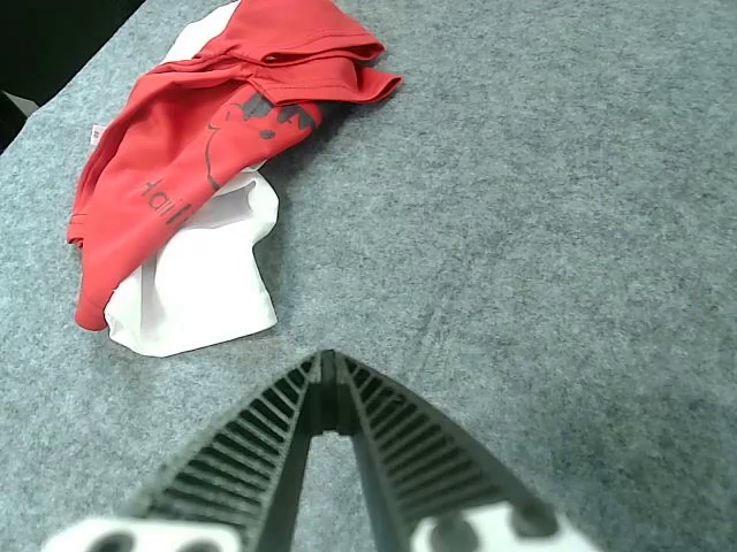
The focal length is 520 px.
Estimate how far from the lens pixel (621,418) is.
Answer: Its depth is about 9.8 in.
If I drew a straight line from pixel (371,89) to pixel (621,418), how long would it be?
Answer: Around 10.4 in, point to point.
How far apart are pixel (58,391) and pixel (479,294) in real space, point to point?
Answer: That's roughly 9.9 in.
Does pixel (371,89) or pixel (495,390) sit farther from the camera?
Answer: Pixel (371,89) is farther.
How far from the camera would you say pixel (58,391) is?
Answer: The depth is 12.0 in.
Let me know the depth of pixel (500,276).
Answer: Around 11.6 in.
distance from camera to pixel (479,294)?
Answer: That's 11.5 in.
